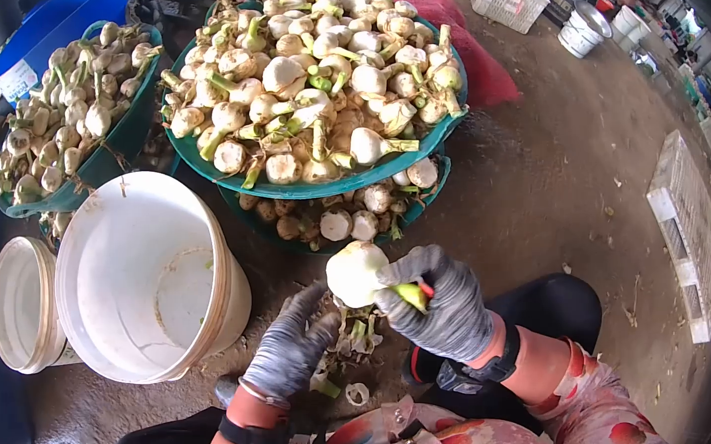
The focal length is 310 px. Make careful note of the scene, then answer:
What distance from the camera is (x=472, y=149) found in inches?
36.21

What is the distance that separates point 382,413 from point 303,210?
38.5 cm

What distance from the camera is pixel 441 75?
0.45m

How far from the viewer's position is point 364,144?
0.42m

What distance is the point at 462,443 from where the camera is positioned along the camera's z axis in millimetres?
218

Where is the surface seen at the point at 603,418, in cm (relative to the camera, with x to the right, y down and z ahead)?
(25.6, 19.3, 18.2)

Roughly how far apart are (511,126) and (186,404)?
1363 mm

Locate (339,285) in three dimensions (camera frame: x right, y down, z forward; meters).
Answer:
(-0.015, 0.061, 0.288)

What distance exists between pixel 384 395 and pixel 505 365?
48.8 cm

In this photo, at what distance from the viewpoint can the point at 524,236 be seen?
85.6 centimetres

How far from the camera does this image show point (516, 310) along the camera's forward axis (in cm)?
38.1

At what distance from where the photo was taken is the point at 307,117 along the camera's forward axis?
419mm

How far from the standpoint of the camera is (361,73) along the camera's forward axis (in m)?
0.42

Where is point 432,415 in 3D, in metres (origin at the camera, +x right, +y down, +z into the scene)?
(0.103, 0.257, 0.340)

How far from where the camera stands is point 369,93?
0.43 metres

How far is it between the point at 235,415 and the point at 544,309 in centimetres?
40.4

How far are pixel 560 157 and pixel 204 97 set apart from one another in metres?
1.22
